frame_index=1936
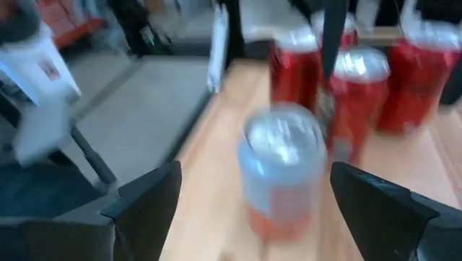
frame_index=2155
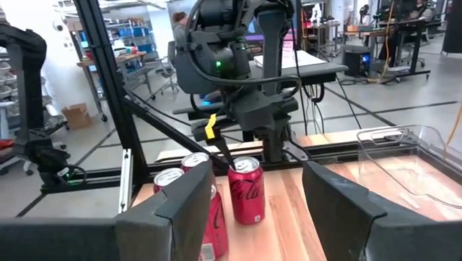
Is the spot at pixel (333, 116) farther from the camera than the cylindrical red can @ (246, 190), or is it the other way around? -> spot at pixel (333, 116)
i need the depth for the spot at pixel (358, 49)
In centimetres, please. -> 438.6
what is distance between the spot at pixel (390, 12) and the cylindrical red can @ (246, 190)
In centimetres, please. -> 478.1
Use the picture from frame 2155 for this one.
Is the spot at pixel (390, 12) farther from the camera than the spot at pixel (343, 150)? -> Yes
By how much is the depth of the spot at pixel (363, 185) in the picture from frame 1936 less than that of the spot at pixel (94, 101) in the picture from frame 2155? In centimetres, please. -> 382.9
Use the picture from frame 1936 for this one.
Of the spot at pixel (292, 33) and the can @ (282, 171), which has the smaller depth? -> can @ (282, 171)
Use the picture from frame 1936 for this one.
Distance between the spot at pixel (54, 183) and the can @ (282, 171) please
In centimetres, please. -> 83.1
